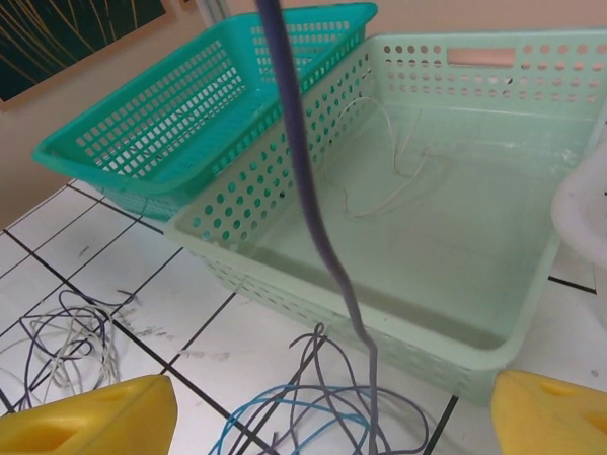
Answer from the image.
the light green basket seen at (449,268) horizontal side vs hand	right
the white basket seen at (600,210) L/R of the gripper	right
the light green basket seen at (449,268) offset from the gripper tips along pointing direction	0.202 meters
the white basket seen at (600,210) offset from the gripper tips along pointing direction	0.125 meters
